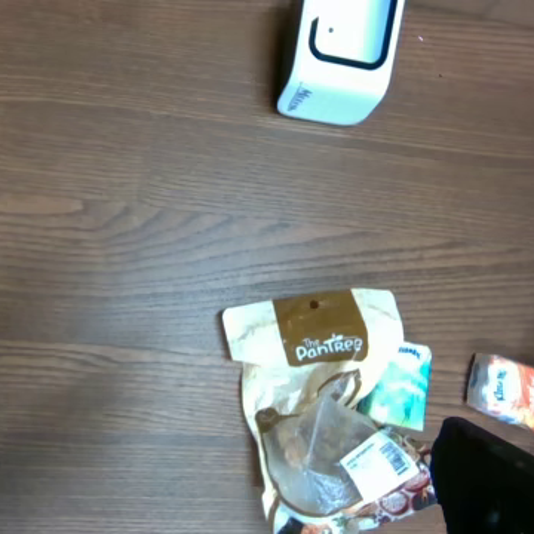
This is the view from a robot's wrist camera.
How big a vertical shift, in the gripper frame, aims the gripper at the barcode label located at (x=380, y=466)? Target offset 22.6 cm down.
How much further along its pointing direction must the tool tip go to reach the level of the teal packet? 24.9 cm more.
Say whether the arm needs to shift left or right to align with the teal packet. My answer: right.
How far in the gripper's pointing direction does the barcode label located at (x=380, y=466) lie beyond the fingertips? 19.4 cm along the approach axis.
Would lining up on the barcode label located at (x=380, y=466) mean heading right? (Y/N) Y
